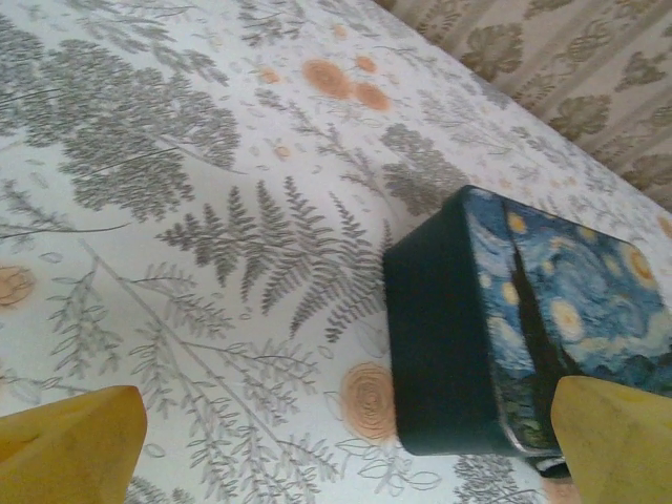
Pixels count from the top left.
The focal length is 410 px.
Pixel (x=549, y=72) is it farther from camera than pixel (x=502, y=288)? Write 1 for yes and 0 for no.
1
Guess how far pixel (x=310, y=361) is from the lens. Use centimetres. Round it. Digits only.
21
What distance separates pixel (x=515, y=89) from the camera? Use centimetres. Round it. Digits only.
48
